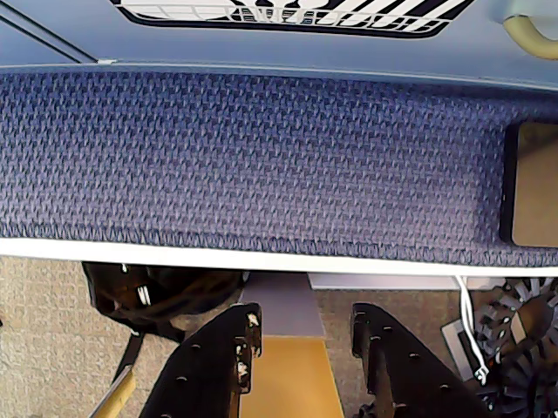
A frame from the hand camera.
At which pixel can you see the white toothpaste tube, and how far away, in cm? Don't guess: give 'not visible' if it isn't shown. not visible
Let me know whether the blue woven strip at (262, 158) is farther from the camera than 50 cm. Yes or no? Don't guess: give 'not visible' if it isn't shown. no
